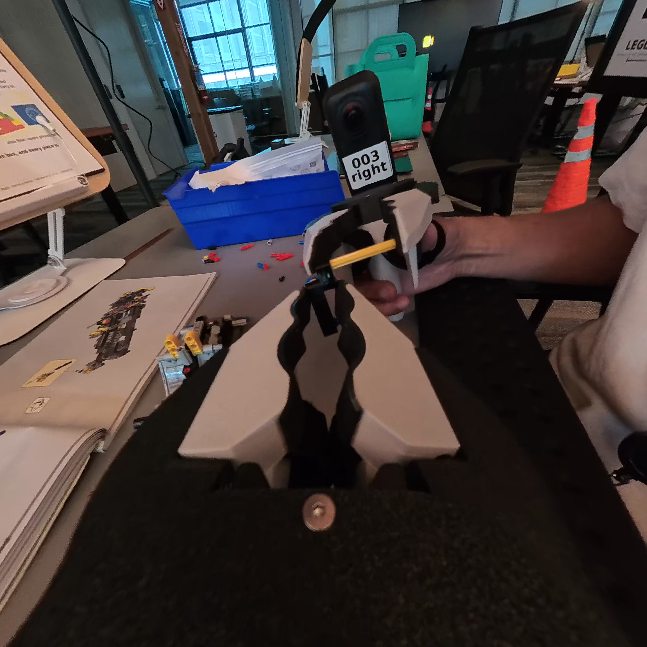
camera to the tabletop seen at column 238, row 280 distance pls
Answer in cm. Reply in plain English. Seen from the camera, the tabletop seen at column 238, row 280 lies at a depth of 40.4 centimeters.
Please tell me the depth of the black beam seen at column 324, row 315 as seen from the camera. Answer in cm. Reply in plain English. The camera sees the black beam seen at column 324, row 315 at a depth of 14.4 centimeters.
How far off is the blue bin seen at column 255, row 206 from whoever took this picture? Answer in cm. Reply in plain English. In this image, the depth of the blue bin seen at column 255, row 206 is roughly 45.8 centimeters.
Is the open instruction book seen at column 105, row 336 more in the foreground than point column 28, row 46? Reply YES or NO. YES
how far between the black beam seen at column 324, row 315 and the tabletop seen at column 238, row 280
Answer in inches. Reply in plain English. The straight-line distance between the black beam seen at column 324, row 315 and the tabletop seen at column 238, row 280 is 11.6 inches.
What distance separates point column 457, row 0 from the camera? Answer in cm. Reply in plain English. The estimated depth of point column 457, row 0 from the camera is 438.9 centimeters.
